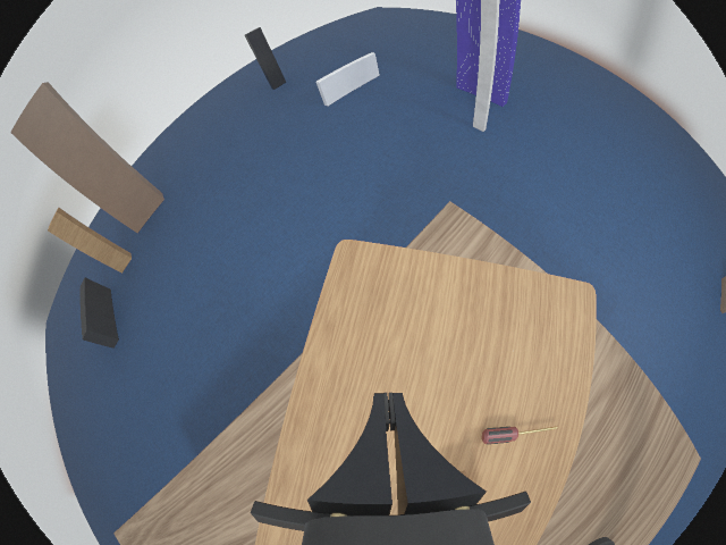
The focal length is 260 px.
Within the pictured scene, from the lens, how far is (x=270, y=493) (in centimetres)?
26.4

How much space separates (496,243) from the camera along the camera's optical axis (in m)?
0.341

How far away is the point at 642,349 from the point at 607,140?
1498mm

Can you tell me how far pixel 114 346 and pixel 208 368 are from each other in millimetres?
1190

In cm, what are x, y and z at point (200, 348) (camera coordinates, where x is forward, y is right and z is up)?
(111.8, -85.4, -39.6)

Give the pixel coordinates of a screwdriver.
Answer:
[506, 434]

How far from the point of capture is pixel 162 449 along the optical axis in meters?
0.929

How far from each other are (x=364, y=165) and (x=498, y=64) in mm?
1145

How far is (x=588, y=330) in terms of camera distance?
0.860 feet

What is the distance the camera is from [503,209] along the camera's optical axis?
1.069 meters

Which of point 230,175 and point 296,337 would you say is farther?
point 230,175

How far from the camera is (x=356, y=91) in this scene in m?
1.679

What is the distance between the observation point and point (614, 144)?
107.1 centimetres

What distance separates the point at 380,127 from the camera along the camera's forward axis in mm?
1435

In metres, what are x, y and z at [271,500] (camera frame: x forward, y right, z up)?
(0.259, -0.136, -0.340)

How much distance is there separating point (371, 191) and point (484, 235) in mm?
976

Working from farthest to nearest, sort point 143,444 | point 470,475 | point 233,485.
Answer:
1. point 143,444
2. point 233,485
3. point 470,475

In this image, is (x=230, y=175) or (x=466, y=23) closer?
(x=466, y=23)
